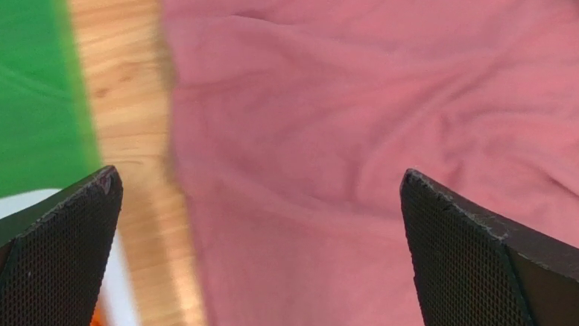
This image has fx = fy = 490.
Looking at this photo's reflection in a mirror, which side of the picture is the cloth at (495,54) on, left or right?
left
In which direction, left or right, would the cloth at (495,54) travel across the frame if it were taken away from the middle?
right
